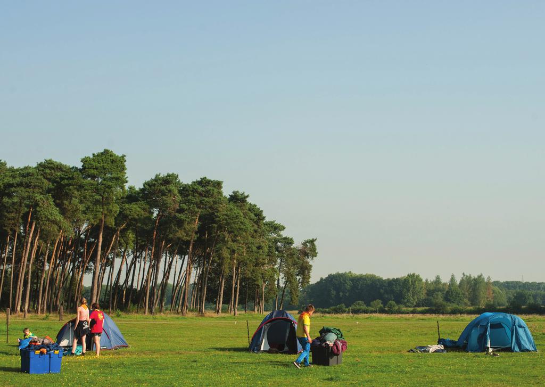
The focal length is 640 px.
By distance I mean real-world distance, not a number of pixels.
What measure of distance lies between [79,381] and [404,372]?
10.4m

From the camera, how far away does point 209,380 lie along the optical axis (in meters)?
19.0

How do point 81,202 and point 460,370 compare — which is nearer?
point 460,370

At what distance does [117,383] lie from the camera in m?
18.2

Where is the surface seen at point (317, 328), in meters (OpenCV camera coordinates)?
(3.68, 11.07, 52.22)

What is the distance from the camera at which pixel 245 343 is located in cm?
3456

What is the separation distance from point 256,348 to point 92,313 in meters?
7.55

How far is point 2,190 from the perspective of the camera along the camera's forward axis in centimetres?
6444

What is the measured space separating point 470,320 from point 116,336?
5453 cm

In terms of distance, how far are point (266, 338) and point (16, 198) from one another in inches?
1696

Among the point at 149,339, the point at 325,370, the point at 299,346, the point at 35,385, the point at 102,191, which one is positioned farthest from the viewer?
the point at 102,191

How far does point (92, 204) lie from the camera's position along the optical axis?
2628 inches

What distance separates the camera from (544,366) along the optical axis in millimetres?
23281

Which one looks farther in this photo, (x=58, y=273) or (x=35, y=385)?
(x=58, y=273)

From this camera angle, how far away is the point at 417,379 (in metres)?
19.7

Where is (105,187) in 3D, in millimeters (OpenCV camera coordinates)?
(-17461, -611, 66500)

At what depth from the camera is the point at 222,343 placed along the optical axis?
3550 centimetres

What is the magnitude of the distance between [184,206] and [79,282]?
16156 mm

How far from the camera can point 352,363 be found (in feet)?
78.3

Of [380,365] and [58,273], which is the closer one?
[380,365]

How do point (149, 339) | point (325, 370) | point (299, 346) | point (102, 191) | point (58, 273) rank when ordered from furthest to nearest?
point (58, 273) → point (102, 191) → point (149, 339) → point (299, 346) → point (325, 370)

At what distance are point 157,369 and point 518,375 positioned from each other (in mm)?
11919

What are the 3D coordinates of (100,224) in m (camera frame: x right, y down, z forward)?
(-19.01, 3.41, 70.38)
